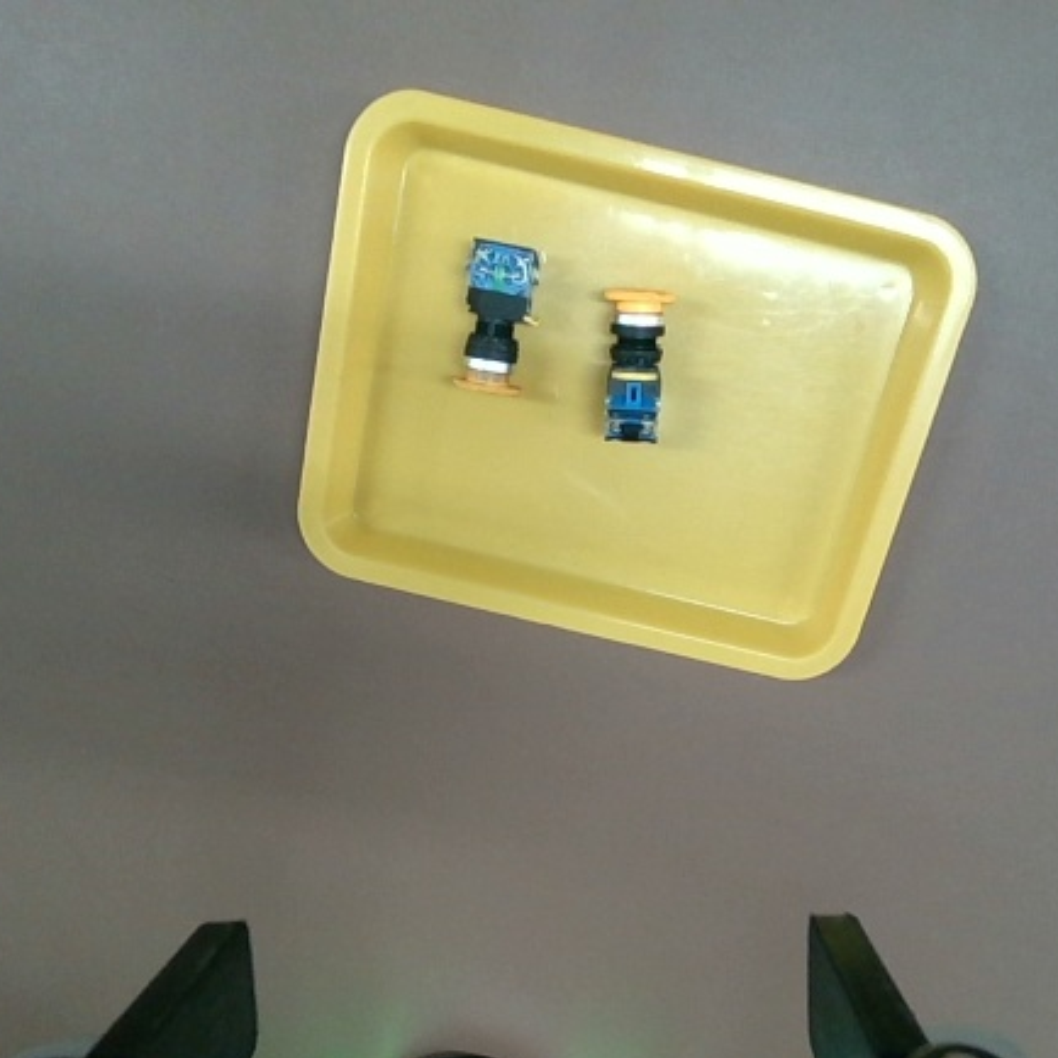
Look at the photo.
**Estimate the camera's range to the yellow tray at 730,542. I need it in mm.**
Estimated at 560 mm.

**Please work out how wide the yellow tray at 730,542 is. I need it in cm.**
I'd put it at 32.7 cm.

